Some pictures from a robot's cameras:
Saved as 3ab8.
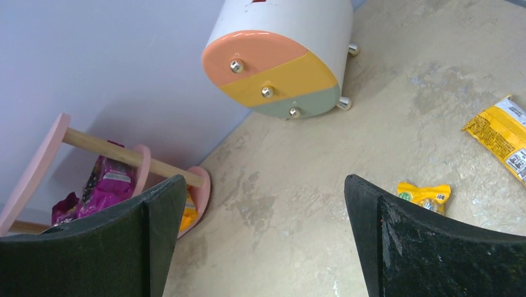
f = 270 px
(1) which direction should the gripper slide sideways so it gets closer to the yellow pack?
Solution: Right
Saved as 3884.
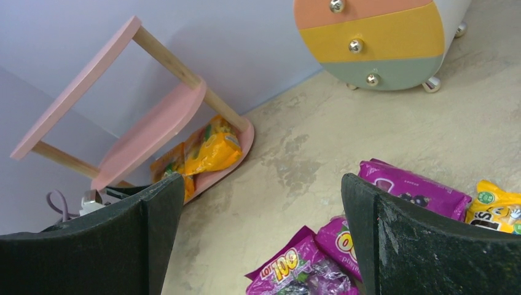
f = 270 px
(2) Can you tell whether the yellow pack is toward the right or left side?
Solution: Right
